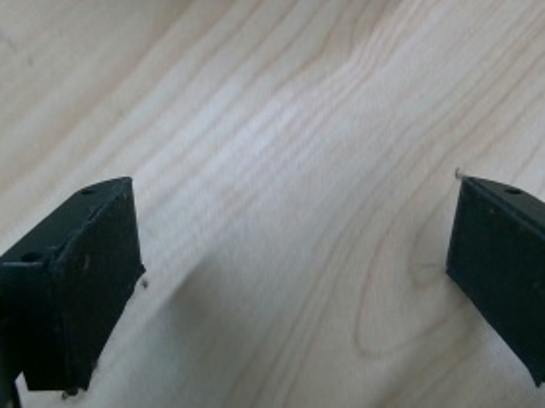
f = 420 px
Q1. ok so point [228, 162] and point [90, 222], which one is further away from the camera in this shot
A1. point [228, 162]

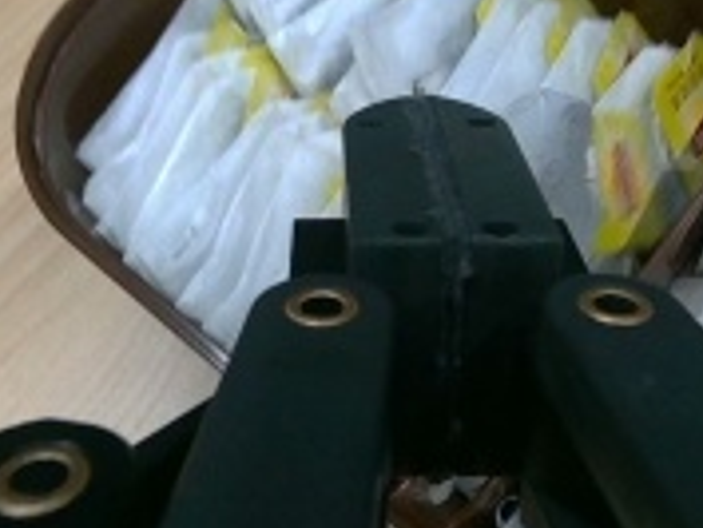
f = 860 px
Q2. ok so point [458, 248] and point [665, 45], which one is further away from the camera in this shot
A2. point [665, 45]

